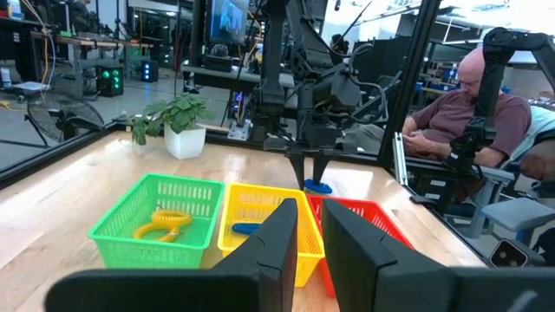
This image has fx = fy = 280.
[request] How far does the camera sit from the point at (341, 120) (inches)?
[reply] 19.2 inches
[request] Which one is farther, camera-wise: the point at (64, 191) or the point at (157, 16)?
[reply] the point at (157, 16)
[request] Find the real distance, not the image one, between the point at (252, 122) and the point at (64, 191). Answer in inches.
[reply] 17.1 inches
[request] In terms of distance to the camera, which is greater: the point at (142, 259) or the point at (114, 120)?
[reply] the point at (114, 120)
